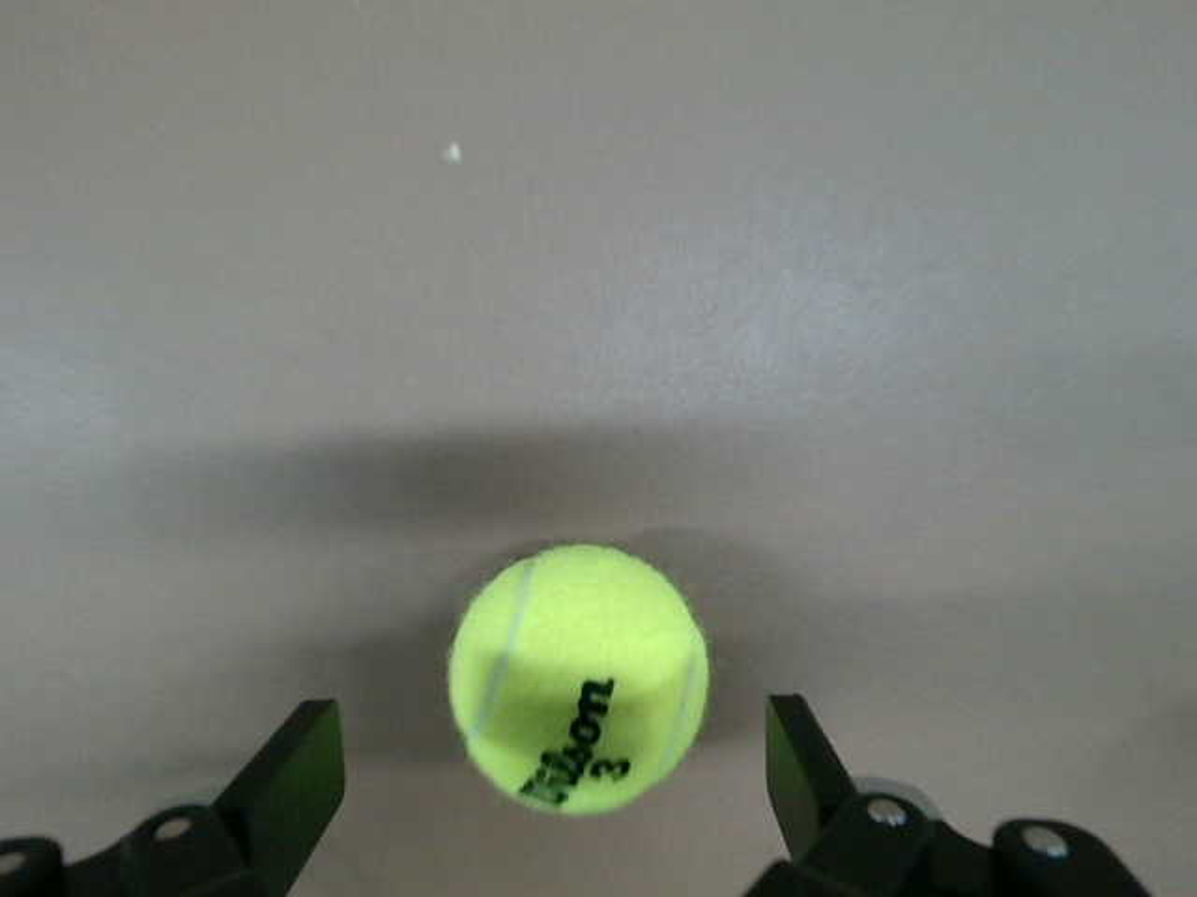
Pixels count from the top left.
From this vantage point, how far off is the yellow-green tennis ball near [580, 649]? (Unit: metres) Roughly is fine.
About 0.18 metres
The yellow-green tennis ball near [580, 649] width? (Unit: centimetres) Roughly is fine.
About 7 centimetres
